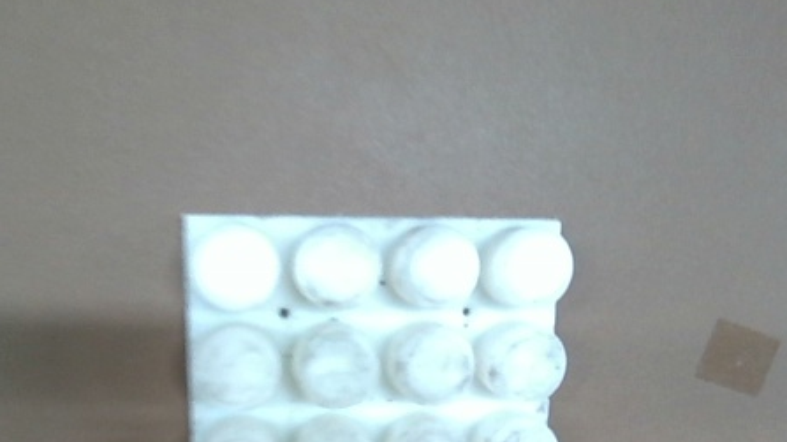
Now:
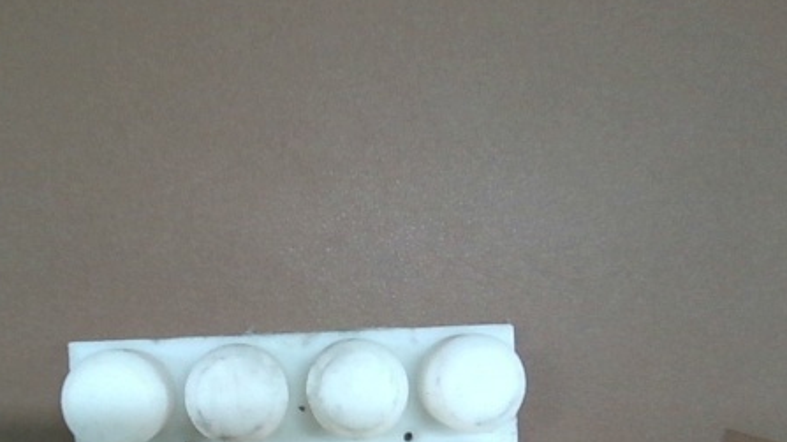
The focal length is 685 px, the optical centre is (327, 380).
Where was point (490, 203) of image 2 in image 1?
[549, 112]
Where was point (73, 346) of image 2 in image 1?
[186, 218]
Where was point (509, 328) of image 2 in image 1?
[557, 223]
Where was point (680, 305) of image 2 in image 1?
[695, 212]
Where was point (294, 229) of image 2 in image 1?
[382, 125]
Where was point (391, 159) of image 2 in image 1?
[470, 66]
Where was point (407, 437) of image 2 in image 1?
[465, 312]
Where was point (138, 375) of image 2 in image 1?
[256, 246]
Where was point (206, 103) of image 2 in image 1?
[311, 0]
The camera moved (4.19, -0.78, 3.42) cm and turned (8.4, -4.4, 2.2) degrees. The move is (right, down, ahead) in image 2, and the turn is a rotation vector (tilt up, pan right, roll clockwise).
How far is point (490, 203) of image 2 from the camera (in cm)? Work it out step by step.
Match in image 1: (549, 112)
Lens distortion: small
With the camera's turn undone = (549, 112) rotated by (-8.4, 4.4, -2.2) degrees = (588, 208)
Shift in x = 588 - 490 = 98 px
Pixels from centre = 588 - 327 = 261 px
Depth = (focal length × move right - pixels from centre × move ahead) / shift = (685 × 4.19 - 261 × 3.42) / 98 = (2870.15 - 892.62) / 98 = 1977.53 / 98 = 20.2 cm
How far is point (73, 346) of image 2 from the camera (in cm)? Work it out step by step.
Match in image 1: (186, 218)
Lens distortion: small
With the camera's turn undone = (186, 218) rotated by (-8.4, 4.4, -2.2) degrees = (239, 327)
Shift in x = 239 - 73 = 166 px
Pixels from centre = 239 - 327 = -88 px
Depth = (focal length × move right - pixels from centre × move ahead) / shift = (685 × 4.19 - (-88) × 3.42) / 166 = (2870.15 - (-300.96)) / 166 = 3171.11 / 166 = 19.1 cm
